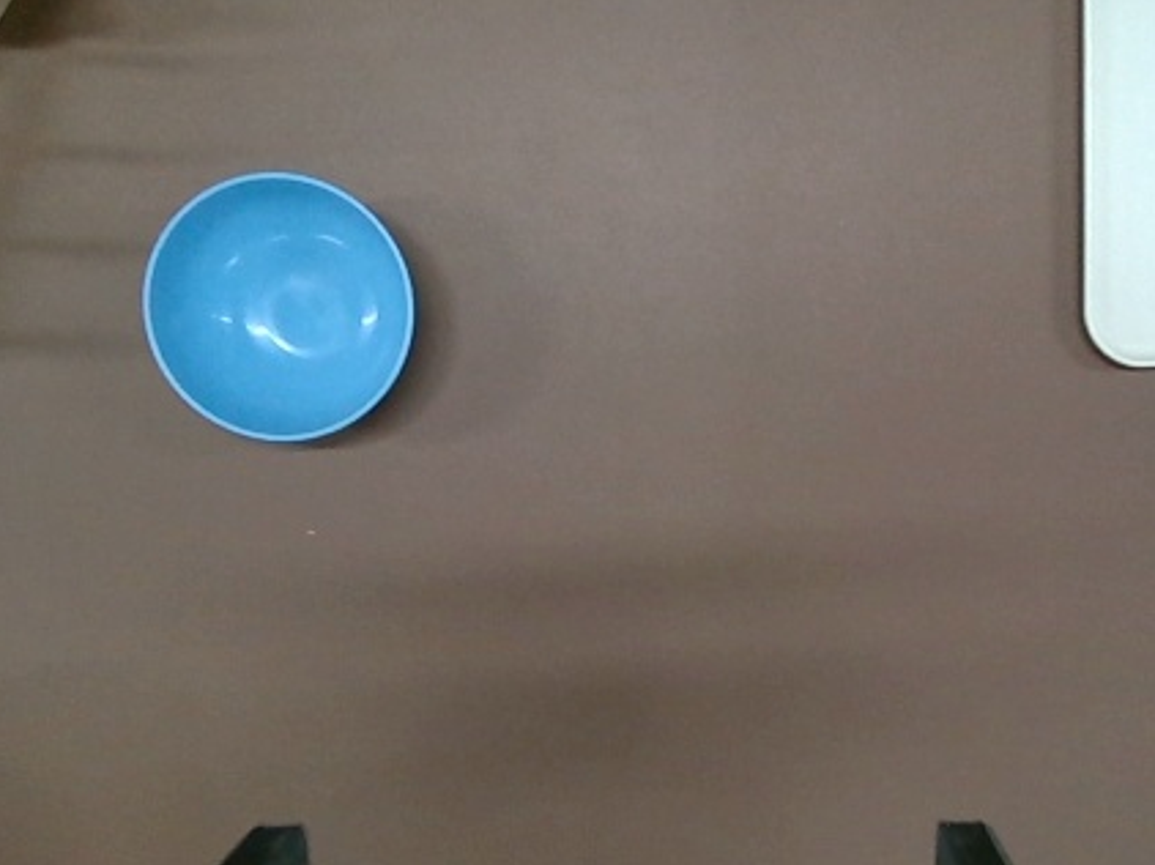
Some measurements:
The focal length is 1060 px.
A person stands in front of the camera, facing it. Which of their hands, left or right, is nearer to the blue bowl @ (280, 302)? Answer: right
If this photo were cut into a left photo and a right photo, which one, right or left, would the blue bowl @ (280, 302) mostly be missing from? Answer: right
